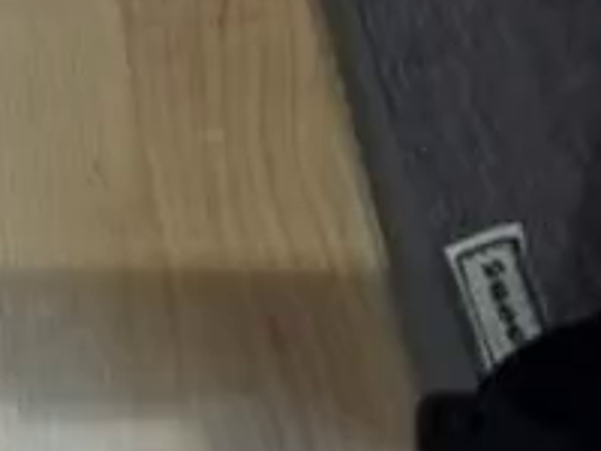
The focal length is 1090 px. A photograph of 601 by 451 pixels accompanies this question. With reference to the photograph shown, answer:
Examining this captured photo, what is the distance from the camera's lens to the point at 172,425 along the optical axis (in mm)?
252

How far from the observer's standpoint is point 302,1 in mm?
273

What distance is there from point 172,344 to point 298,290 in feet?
0.105

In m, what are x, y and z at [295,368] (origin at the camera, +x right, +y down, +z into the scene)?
(-0.001, 0.034, 0.257)

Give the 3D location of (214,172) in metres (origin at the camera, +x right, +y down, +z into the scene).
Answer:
(-0.020, -0.012, 0.263)

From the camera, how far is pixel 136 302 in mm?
256

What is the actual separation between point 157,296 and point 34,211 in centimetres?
3.4

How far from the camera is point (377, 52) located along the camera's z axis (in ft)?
0.743

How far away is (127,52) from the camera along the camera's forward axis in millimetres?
266

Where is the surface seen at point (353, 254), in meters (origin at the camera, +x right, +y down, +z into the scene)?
(0.013, 0.007, 0.264)

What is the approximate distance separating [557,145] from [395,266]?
72 millimetres

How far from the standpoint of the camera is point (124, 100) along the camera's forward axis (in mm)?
264

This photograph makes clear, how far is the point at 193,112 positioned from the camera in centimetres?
26.5

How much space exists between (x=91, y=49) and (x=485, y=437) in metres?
0.152

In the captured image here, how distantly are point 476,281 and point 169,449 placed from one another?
0.085 m

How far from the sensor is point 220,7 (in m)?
0.271

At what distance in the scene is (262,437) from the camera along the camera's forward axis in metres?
0.254
